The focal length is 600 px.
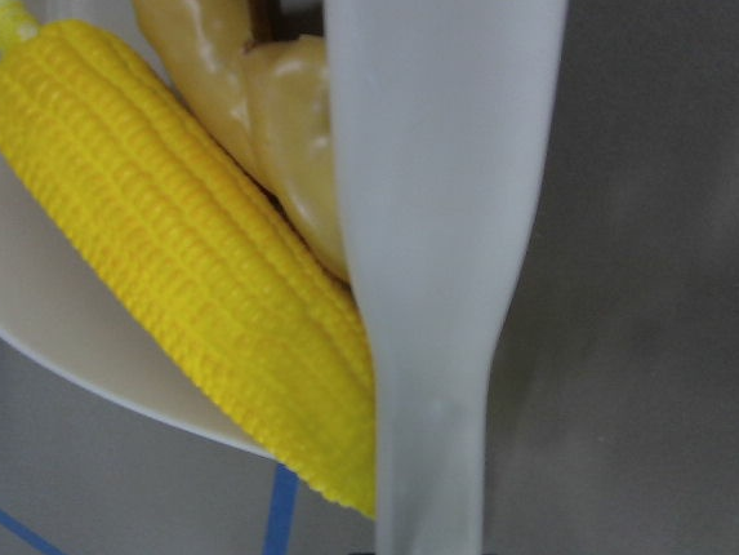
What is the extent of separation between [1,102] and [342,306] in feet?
0.369

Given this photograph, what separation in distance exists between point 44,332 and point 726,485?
0.194 metres

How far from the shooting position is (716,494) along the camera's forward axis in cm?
15.4

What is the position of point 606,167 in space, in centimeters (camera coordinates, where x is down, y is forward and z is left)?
(-2.7, 14.5, -5.8)

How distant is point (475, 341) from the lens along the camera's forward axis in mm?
136

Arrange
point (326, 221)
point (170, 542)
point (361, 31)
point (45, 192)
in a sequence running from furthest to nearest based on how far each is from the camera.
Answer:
point (170, 542) > point (45, 192) > point (326, 221) > point (361, 31)

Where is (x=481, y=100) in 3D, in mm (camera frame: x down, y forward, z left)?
(-36, 121, -23)

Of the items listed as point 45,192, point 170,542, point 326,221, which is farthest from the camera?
point 170,542

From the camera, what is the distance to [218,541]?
0.250 metres

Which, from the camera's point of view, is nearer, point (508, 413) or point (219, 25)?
point (219, 25)

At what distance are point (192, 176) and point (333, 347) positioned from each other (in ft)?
0.189

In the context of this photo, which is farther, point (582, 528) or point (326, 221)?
point (582, 528)

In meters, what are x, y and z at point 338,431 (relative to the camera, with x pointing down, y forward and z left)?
(0.038, 0.149, 0.008)

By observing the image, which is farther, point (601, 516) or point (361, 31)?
point (601, 516)

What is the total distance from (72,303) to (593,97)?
16.2cm

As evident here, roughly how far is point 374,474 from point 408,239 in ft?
0.197

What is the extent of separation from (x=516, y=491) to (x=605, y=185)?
0.310ft

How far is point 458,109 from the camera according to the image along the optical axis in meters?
0.121

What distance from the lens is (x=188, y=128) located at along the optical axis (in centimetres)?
16.0

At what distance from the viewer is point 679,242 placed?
0.466 ft

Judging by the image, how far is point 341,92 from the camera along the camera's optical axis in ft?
0.411

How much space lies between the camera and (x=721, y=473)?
0.500ft

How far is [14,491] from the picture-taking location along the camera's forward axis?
31.5 cm
